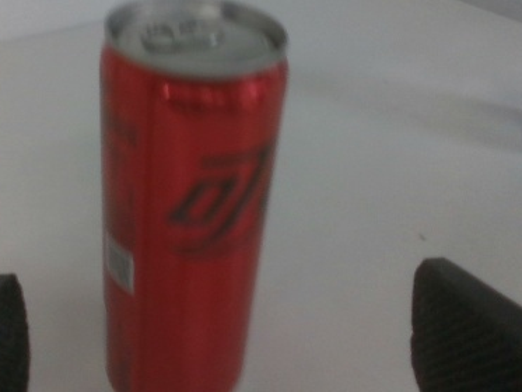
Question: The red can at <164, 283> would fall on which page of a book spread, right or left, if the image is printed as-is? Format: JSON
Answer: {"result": "left"}

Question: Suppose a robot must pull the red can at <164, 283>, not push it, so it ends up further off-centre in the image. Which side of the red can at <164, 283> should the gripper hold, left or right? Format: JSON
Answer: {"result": "left"}

